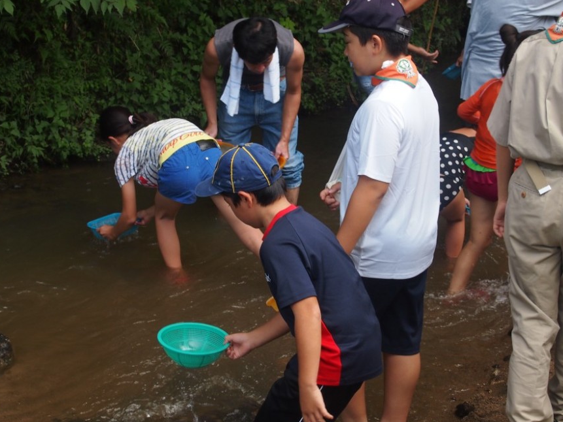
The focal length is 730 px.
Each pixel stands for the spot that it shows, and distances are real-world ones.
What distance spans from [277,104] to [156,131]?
3.36ft

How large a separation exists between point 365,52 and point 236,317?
2184 millimetres

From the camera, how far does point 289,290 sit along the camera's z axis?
2333mm

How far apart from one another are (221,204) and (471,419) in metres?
2.01

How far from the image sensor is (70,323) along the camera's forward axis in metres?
4.41

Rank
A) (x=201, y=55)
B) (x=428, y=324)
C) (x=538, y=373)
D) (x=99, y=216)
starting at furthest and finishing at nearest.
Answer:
1. (x=201, y=55)
2. (x=99, y=216)
3. (x=428, y=324)
4. (x=538, y=373)

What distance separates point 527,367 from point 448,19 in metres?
9.28

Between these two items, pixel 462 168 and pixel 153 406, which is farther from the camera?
pixel 462 168

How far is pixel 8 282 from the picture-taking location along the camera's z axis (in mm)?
4857

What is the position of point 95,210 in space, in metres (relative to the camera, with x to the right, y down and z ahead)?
(-1.52, -0.01, 6.02)

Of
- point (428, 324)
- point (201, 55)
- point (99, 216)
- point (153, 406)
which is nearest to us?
point (153, 406)

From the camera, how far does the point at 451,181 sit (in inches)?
182

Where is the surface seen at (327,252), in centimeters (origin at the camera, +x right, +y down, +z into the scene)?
(15, 14, 246)

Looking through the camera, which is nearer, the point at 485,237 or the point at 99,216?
the point at 485,237

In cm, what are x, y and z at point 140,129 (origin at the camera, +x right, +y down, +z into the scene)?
(-88, -51, 462)

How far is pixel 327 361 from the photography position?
2478 millimetres

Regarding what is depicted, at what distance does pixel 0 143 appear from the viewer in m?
6.47

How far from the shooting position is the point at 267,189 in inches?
99.1

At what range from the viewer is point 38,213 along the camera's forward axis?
5929 mm

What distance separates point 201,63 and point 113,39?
951 millimetres

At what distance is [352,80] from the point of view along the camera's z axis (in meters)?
9.12

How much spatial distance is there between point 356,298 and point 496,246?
3.20 meters

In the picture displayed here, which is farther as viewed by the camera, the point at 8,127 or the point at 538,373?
the point at 8,127
